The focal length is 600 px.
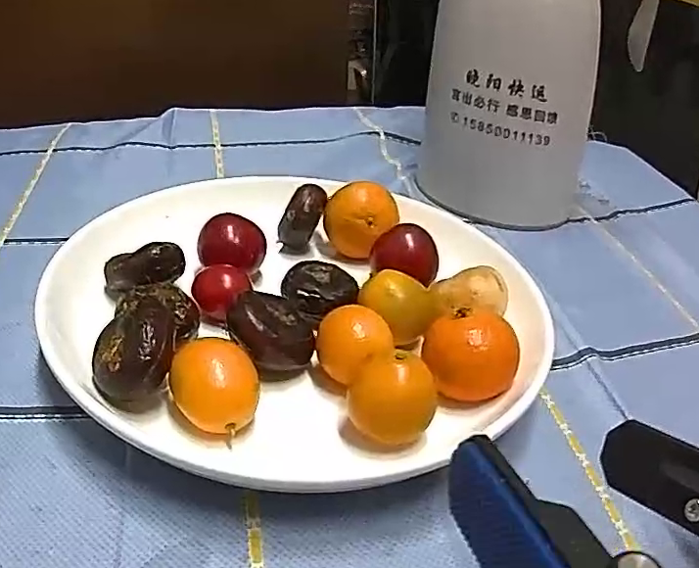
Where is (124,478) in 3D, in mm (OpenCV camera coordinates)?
(-88, 80, 222)

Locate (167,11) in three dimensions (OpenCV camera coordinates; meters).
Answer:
(-0.321, -0.518, 1.016)

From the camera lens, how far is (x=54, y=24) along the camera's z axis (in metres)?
0.953

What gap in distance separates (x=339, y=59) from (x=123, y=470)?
1078mm

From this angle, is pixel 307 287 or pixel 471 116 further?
pixel 471 116

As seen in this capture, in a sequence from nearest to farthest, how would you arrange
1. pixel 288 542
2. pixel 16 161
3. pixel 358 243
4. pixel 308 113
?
pixel 288 542 → pixel 358 243 → pixel 16 161 → pixel 308 113

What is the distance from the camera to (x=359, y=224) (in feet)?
1.161

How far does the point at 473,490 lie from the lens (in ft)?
0.353

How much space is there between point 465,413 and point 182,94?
0.997 m

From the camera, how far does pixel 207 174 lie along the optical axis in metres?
0.481

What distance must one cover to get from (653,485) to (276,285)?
0.825 feet

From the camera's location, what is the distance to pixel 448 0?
42.0 centimetres

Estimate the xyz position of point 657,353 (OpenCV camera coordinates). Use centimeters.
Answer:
(19.6, 4.2, 34.1)

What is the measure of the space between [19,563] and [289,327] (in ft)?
0.496

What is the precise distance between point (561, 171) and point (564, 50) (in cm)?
9.4

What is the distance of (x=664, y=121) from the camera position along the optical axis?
4.366 ft

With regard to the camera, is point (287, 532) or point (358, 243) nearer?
point (287, 532)

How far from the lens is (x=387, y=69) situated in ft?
3.836

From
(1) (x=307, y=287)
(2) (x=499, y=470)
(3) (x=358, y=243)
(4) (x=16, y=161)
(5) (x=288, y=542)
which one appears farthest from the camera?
(4) (x=16, y=161)

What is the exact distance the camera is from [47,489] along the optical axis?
20.9cm

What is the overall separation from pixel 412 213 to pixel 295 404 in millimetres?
174

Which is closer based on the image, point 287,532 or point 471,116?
point 287,532

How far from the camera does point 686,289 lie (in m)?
0.406
